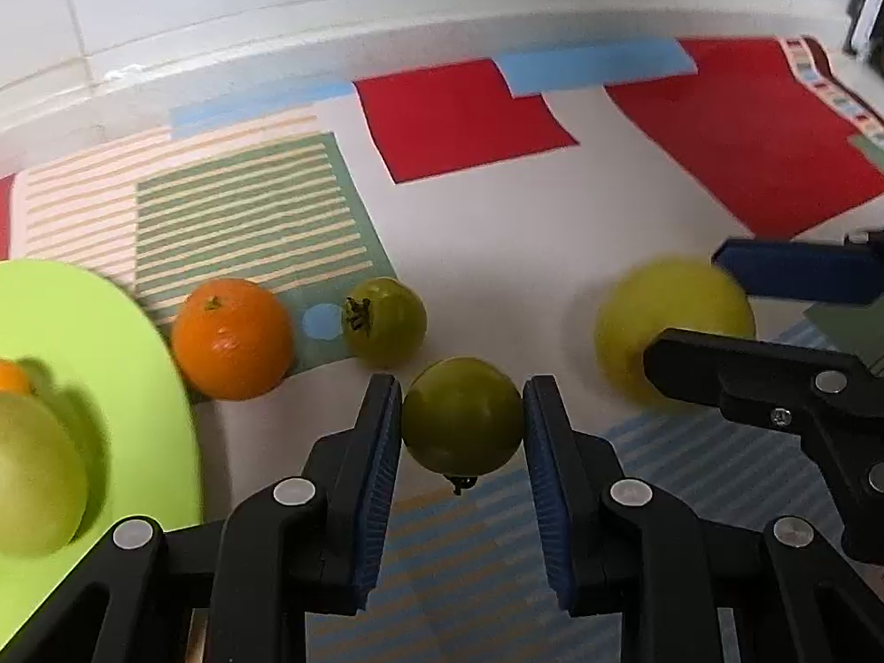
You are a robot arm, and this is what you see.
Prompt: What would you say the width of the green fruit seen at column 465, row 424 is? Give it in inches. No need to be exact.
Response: Looks like 1 inch.

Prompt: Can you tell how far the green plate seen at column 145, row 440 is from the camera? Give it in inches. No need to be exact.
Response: Approximately 6 inches.

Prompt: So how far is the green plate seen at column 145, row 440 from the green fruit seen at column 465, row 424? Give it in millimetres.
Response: It comes to 104 millimetres.

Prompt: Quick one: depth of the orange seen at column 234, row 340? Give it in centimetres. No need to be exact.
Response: I'd estimate 16 centimetres.

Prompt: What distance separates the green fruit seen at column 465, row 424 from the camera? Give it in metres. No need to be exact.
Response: 0.11 metres from the camera.

